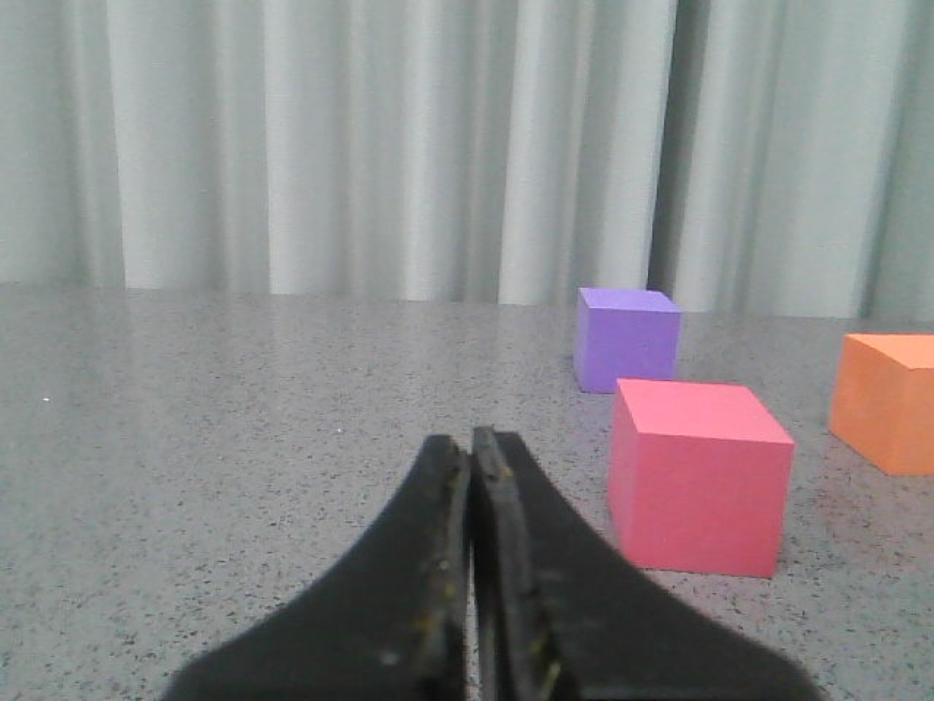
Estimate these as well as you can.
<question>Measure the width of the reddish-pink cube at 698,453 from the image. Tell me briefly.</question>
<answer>About 7.7 cm.</answer>
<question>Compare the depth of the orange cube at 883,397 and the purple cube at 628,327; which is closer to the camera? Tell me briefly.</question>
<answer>The orange cube, I think.</answer>
